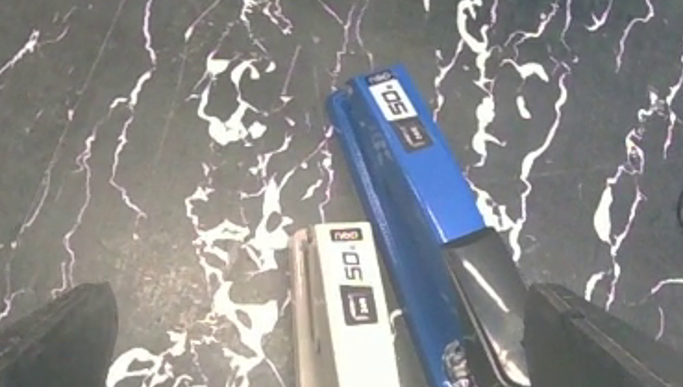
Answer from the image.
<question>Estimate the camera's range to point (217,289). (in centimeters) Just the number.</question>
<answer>33.5</answer>
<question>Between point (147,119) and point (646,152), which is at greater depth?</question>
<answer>point (646,152)</answer>
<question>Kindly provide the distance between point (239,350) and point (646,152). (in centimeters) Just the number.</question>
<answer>22.2</answer>
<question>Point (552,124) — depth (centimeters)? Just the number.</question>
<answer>39.0</answer>
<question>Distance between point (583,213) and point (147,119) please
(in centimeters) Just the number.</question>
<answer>20.7</answer>
